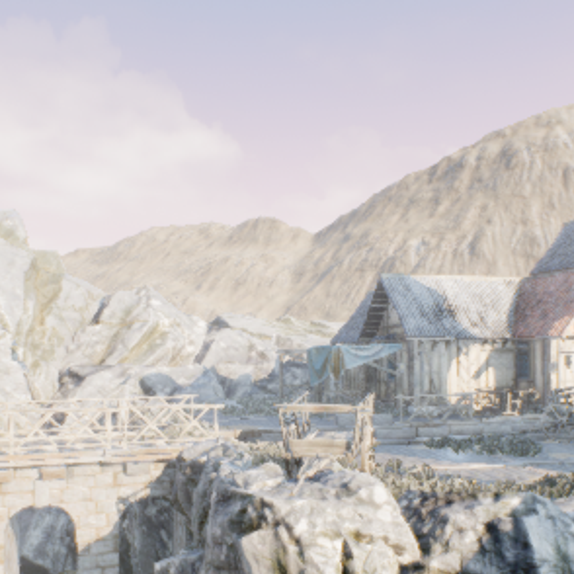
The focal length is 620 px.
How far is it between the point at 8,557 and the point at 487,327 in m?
21.7

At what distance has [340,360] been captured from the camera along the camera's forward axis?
88.1ft

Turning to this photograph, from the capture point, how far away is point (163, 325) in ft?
130

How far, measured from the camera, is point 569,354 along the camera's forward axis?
27.3 metres

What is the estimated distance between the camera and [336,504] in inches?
382

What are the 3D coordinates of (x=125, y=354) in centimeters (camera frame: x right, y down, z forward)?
(-957, 421, 3626)

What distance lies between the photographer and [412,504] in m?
10.2

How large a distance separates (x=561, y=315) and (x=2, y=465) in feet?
73.6

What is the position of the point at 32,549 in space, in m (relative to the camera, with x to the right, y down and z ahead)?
(-11.53, 11.94, 26.40)

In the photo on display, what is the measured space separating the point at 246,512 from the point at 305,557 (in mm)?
1539

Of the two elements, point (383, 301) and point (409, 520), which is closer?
point (409, 520)

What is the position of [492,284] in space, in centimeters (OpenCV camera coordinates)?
(1007, 13, 3149)

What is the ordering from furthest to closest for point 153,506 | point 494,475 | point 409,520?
point 153,506, point 494,475, point 409,520

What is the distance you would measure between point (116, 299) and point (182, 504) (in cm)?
2659

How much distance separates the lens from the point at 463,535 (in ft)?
29.8

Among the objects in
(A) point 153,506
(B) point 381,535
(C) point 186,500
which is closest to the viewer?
(B) point 381,535

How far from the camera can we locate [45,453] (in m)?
16.0

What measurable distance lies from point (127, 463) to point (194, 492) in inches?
139

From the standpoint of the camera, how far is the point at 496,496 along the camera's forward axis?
960 cm

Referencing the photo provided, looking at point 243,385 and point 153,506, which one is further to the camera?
point 243,385

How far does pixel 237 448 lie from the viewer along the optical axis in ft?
51.2

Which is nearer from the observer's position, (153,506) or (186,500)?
(186,500)

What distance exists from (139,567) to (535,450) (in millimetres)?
13529
